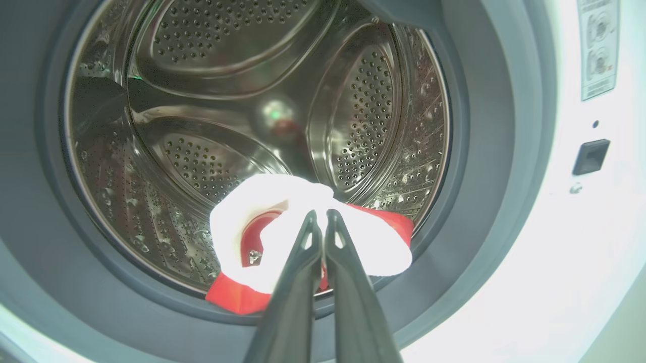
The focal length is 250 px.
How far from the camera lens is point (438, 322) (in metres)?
0.203

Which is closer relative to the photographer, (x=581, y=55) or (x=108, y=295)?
(x=581, y=55)

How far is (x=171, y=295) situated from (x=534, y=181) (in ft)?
1.078

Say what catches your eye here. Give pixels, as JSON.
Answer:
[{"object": "grey gasket", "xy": [484, 126]}, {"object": "steel drum", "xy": [202, 101]}]

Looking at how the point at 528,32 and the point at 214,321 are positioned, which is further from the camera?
the point at 214,321

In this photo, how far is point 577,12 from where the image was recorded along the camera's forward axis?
0.358 feet

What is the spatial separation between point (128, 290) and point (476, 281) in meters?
0.300

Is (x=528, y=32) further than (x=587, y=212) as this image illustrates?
No

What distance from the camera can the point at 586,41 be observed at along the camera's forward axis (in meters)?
0.116

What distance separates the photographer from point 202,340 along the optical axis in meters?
0.227

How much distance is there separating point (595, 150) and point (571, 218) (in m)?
0.050

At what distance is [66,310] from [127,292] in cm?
5.6

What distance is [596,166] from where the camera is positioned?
0.492ft

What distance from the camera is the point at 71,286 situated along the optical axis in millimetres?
175

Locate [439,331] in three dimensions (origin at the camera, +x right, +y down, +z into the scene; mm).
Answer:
(101, 119, 211)

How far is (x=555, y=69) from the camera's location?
0.402ft

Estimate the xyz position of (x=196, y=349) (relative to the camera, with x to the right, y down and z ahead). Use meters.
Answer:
(-0.115, 0.140, 0.217)

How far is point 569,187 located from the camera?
0.515ft
